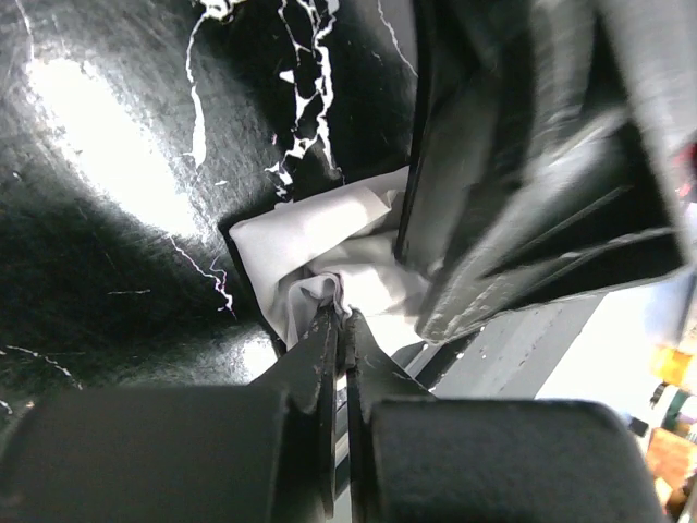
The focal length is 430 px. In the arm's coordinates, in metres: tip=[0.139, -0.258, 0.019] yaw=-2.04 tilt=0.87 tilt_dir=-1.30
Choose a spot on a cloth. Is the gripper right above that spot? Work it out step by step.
Cloth: at (316, 253)
Where the gripper would land: (323, 309)
Error right in the image: about -0.010 m
Error up in the image: about 0.025 m
Image right, in the arm's axes = (cos(yaw), sin(yaw)) = (cos(-2.04), sin(-2.04)) = (-0.452, -0.892)
Image up, in the arm's axes = (-sin(yaw), cos(yaw)) = (0.892, -0.452)
Move = error right * image right + error up * image up = -0.010 * (-0.452, -0.892) + 0.025 * (0.892, -0.452) = (0.027, -0.002) m
Goal = tip + move = (0.139, -0.258) + (0.027, -0.002) = (0.166, -0.260) m
Length of the move = sqrt(0.027^2 + (-0.002)^2) = 0.027 m
Lined up (within 0.02 m)? 0.027 >= 0.02, so no
